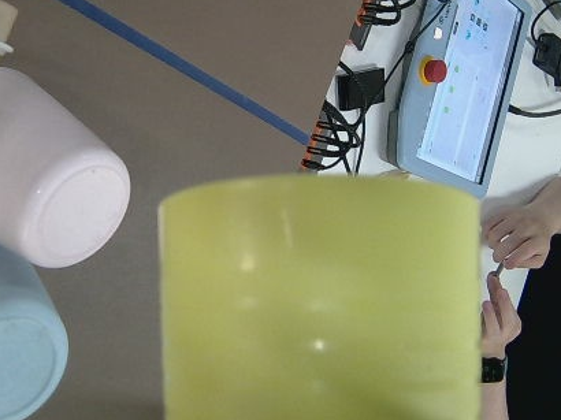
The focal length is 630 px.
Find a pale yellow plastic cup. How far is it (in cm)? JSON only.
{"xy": [320, 322], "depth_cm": 8.8}
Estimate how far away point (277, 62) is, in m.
0.536
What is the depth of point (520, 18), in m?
0.915
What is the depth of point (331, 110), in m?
0.620
